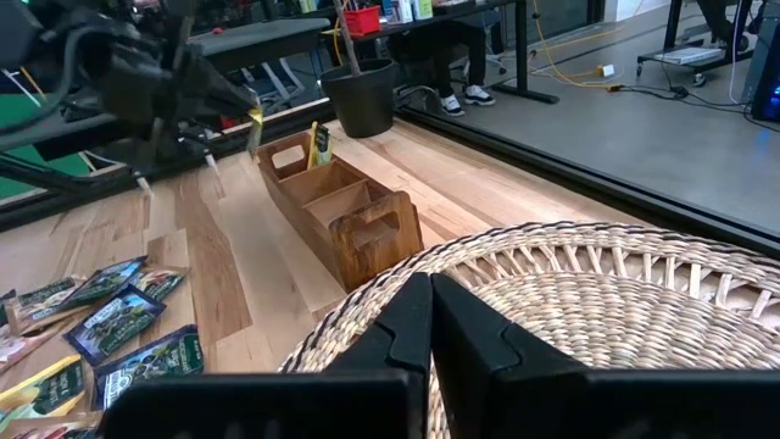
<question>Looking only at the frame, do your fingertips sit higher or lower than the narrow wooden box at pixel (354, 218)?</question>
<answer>Lower</answer>
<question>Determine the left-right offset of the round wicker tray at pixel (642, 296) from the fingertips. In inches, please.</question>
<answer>6 to the right</answer>
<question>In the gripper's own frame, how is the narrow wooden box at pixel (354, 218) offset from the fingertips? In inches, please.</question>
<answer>2 to the left, then 2 down, then 8 forward</answer>
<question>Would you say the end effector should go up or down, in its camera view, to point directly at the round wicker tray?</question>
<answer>down</answer>
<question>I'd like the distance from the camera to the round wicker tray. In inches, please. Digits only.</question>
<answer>10</answer>
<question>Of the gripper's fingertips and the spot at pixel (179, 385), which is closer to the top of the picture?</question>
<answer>The gripper's fingertips</answer>
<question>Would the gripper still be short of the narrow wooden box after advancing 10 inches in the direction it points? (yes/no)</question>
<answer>No</answer>
